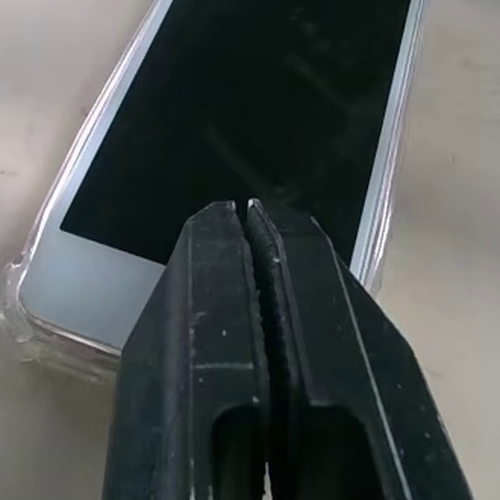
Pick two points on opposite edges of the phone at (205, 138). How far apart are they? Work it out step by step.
Actual size ≈ 5.7 cm
Endpoints: (91, 111), (390, 183)
Size in pixels = sqrt((390 - 91)^2 + (183 - 111)^2) = 308 px
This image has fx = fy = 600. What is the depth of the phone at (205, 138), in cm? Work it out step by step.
Distance from the camera = focal length * actual size / size in pixels = 600 * 5.7 / 308 = 11.1 cm
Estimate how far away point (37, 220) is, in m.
0.10
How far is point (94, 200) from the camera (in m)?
0.10
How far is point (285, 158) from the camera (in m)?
0.12
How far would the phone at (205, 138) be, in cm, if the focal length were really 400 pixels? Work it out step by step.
Distance from the camera = focal length * actual size / size in pixels = 400 * 5.7 / 308 = 7.4 cm
